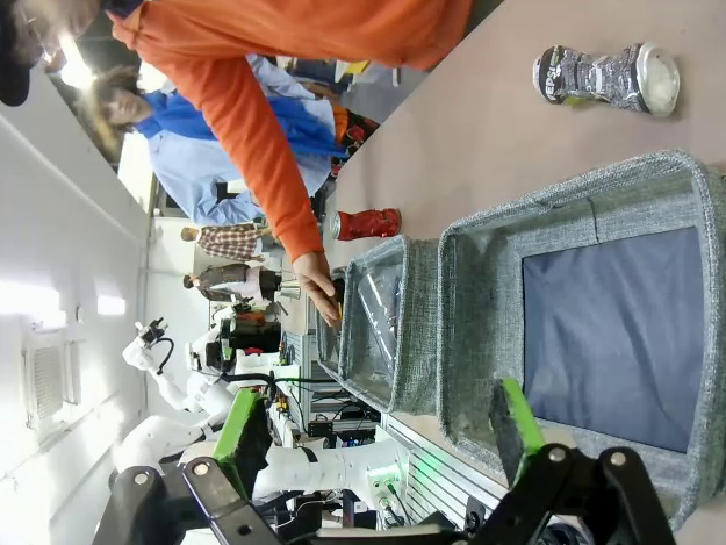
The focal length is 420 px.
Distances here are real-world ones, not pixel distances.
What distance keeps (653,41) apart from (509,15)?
0.24 m

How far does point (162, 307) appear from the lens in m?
5.17

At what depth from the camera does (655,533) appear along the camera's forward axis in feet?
0.20

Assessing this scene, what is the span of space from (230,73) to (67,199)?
2.98m

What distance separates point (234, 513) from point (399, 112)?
2.659ft

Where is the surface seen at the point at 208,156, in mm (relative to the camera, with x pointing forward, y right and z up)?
(1204, -476, 359)

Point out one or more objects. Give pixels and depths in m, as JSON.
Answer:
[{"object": "red can", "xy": [368, 222], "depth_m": 0.755}, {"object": "crushed can", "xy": [604, 76], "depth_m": 0.263}]

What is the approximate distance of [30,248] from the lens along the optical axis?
217.3 centimetres

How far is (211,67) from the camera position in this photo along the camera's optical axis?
25.36 inches

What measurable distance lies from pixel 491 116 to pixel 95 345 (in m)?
4.01

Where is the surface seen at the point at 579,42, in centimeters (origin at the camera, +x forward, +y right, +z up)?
(33.3, 21.2, 22.8)

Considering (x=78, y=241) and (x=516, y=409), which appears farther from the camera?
(x=78, y=241)

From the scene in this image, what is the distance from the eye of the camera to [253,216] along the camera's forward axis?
4.574 feet

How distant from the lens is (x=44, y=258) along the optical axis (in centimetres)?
238.1

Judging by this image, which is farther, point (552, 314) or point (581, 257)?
point (552, 314)

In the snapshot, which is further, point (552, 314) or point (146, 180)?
point (146, 180)

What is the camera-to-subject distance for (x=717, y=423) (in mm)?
149

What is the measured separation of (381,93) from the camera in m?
2.83
